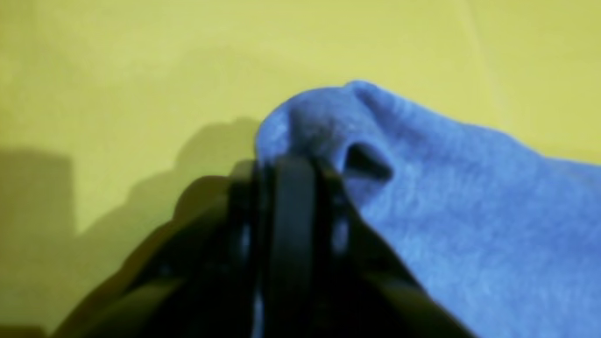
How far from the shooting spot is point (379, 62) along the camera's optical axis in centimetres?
22.7

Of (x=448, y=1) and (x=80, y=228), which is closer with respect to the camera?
(x=80, y=228)

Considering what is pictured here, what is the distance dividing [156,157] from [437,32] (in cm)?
16.0

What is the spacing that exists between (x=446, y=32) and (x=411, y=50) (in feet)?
0.091

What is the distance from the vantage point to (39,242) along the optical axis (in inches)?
5.40

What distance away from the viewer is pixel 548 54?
28.0 cm

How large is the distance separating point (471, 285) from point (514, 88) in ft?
0.410

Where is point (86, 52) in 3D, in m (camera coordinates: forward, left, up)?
(0.168, 0.075, 0.040)

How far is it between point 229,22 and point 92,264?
111mm

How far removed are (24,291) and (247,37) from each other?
0.126m

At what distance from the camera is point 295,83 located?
0.657ft

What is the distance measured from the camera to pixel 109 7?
180 mm

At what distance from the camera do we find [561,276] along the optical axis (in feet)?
0.636

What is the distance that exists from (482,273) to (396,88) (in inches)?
3.57

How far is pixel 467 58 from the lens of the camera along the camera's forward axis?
0.829ft

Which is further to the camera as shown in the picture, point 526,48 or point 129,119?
point 526,48

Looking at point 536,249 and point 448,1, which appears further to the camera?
point 448,1

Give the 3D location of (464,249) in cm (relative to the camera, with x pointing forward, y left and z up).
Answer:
(17.9, -6.1, -3.0)

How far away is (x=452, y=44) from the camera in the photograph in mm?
252

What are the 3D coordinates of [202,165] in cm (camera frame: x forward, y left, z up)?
(16.8, 3.5, 0.1)

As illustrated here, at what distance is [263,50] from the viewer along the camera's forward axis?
0.200 metres
